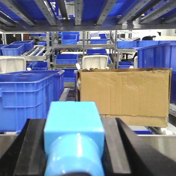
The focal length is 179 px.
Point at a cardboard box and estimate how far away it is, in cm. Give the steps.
Pixel: (123, 93)
Edge pixels: (79, 93), (169, 98)
Apparent size = √((169 - 79)² + (98 - 93)²) = 90 px
Actual size ≈ 28.8 cm
Depth = focal length × actual size / apparent size = 179 × 28.8 / 90 = 57.3 cm
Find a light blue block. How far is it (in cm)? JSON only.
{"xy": [74, 146], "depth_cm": 8.1}
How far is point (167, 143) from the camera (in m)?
0.487
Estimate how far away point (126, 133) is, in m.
0.095
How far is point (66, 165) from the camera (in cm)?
7.6
